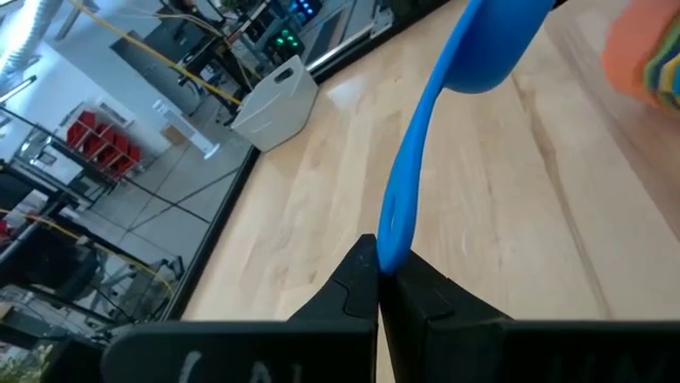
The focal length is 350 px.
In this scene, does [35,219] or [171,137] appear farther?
[171,137]

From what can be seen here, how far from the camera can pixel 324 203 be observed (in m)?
0.444

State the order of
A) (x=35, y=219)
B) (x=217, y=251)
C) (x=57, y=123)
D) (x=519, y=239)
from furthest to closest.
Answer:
(x=57, y=123), (x=35, y=219), (x=217, y=251), (x=519, y=239)

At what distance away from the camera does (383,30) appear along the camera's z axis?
0.683m

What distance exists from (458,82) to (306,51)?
5.113 metres

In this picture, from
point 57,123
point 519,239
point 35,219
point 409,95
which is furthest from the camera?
point 57,123

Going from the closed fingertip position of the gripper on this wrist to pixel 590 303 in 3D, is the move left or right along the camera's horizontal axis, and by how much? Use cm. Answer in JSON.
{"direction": "right", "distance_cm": 13.1}

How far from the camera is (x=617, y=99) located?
269 mm

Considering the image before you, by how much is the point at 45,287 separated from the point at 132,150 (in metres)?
2.820

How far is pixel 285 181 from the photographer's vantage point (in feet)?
1.852

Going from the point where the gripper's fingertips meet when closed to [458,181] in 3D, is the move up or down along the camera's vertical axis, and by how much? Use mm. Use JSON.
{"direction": "up", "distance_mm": 32}

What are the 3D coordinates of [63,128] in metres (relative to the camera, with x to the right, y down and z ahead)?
(-3.690, -0.881, 4.496)

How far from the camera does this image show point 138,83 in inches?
188.02

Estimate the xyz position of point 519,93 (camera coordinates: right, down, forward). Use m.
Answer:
(0.179, -0.103, 0.347)

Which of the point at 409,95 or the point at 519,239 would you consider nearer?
the point at 519,239

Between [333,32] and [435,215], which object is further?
[333,32]

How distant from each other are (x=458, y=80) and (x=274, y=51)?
505.6 centimetres

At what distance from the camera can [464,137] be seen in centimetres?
35.5

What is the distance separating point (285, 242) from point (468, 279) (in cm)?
25.6

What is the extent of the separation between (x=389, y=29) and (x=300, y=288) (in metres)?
0.544

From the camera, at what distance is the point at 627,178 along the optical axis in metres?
0.225

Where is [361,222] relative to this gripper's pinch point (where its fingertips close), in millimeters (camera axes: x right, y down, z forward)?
(11, 11, 262)

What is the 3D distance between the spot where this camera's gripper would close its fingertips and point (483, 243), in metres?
0.182

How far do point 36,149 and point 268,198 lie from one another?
200.48 inches

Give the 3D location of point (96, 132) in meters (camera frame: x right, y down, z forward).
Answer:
(-3.378, -0.856, 4.672)

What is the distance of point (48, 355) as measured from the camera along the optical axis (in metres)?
1.840

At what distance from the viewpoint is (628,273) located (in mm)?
192
